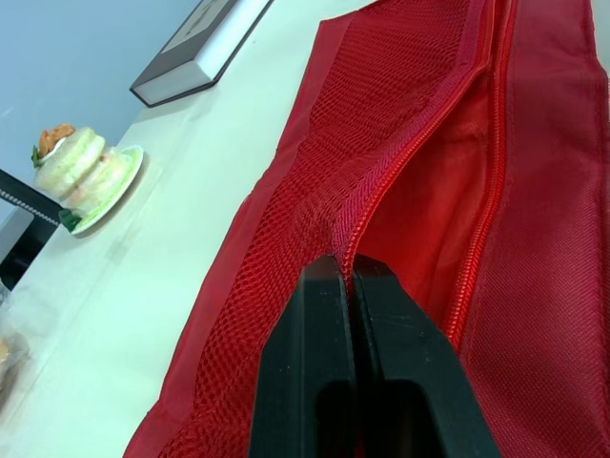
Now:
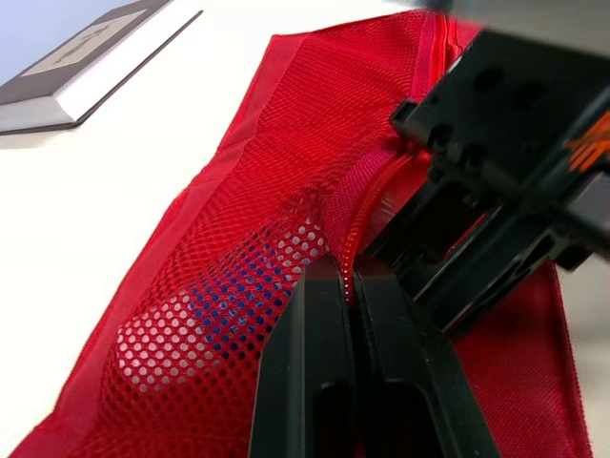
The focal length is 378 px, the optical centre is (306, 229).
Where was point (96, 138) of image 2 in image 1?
[232, 90]
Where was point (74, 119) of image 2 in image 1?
[211, 79]
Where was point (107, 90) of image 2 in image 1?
[231, 49]
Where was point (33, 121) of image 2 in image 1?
[179, 87]
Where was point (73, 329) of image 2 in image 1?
hidden
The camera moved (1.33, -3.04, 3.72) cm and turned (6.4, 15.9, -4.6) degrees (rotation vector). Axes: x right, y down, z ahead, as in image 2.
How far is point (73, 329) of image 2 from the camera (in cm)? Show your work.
Same point in image 1: hidden, so can't triangulate
Estimated depth ≈ 16.9 cm
